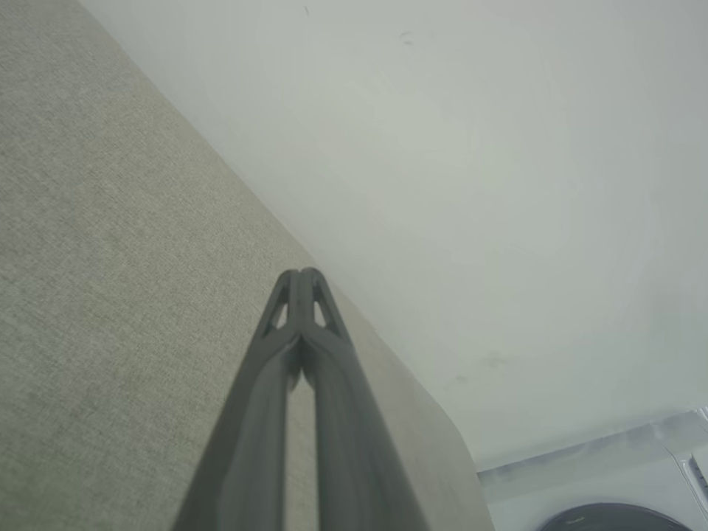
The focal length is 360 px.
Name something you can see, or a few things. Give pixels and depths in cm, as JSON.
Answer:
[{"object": "white washing machine", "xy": [629, 487], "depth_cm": 103.9}]

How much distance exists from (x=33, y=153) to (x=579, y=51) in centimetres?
64.9

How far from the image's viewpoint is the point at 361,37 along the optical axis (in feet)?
1.589

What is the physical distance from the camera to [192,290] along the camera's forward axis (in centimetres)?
23.5

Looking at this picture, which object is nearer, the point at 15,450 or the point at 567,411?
the point at 15,450

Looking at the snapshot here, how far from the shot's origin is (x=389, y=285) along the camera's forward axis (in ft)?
2.445

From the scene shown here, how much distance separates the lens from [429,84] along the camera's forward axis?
0.528m

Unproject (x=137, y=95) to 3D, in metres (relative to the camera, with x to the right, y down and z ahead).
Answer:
(-0.192, -0.152, 0.297)

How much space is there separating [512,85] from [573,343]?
0.632 m

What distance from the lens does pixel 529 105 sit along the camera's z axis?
1.834ft

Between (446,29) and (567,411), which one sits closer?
(446,29)

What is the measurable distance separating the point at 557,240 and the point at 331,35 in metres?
0.542

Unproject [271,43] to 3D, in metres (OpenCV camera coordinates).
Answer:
(-0.113, -0.309, 0.478)

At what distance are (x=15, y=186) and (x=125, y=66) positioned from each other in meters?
0.212

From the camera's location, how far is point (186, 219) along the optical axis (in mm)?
265

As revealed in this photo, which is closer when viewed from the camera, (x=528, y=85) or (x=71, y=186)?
(x=71, y=186)

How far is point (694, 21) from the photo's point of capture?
0.509m

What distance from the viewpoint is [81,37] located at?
268 mm
